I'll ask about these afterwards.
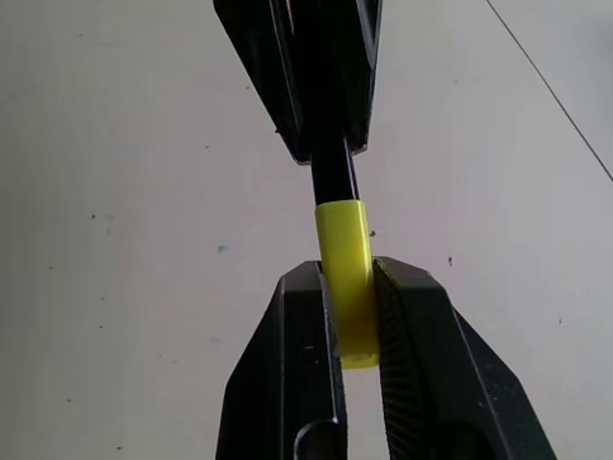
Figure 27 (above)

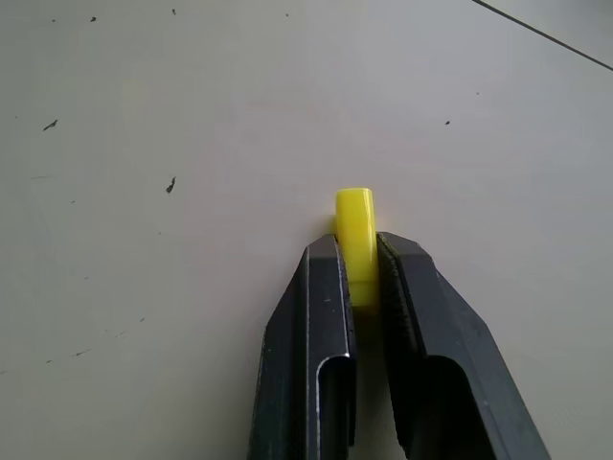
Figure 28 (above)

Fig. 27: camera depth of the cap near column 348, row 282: 96 mm
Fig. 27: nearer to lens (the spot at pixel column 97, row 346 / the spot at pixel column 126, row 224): The spot at pixel column 97, row 346
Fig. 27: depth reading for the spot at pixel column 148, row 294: 203 mm
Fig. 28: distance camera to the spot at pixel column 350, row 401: 64 mm
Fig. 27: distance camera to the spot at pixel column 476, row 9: 373 mm
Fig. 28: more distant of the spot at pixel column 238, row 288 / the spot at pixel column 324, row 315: The spot at pixel column 238, row 288
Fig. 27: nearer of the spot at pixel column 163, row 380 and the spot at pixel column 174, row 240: The spot at pixel column 163, row 380
